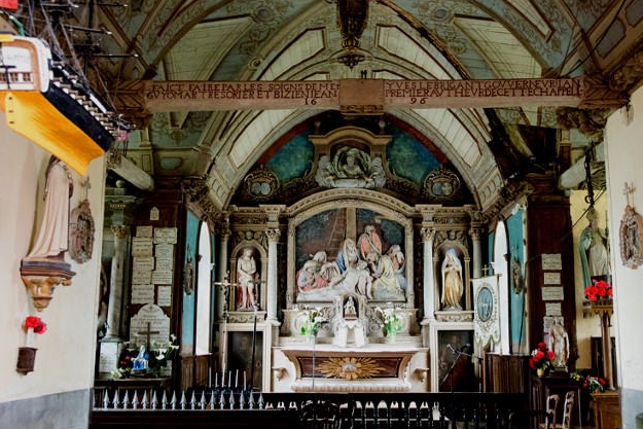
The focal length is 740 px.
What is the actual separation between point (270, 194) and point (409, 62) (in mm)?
4568

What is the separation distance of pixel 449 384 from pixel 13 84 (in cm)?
1311

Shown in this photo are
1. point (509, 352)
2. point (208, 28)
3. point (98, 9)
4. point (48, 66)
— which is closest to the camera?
point (48, 66)

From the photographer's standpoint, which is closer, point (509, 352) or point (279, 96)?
point (279, 96)

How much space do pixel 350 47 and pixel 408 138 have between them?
4174 millimetres

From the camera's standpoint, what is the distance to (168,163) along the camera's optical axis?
1296 cm

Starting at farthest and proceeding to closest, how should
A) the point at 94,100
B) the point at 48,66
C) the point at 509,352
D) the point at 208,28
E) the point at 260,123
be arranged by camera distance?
1. the point at 260,123
2. the point at 509,352
3. the point at 208,28
4. the point at 94,100
5. the point at 48,66

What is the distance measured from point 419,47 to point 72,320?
8316mm

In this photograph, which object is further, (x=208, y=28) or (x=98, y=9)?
(x=208, y=28)

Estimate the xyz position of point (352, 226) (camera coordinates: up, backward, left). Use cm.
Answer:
(-28, -1666, -70)

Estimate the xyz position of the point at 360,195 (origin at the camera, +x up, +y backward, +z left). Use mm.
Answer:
(416, -16614, -879)

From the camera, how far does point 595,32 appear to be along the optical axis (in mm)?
7675

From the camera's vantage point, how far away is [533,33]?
901 centimetres

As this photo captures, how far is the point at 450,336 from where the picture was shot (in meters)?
15.9

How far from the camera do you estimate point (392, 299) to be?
643 inches

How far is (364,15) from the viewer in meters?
11.9

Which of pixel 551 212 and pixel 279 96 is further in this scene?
pixel 551 212

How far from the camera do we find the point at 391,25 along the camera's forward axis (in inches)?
521

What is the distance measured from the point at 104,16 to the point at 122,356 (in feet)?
20.9

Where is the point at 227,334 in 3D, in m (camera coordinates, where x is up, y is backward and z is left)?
(-2.57, -16.01, 1.99)

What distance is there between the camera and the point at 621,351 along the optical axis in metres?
7.61

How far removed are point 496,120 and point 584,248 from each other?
2637 millimetres

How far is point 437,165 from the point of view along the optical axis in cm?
1691
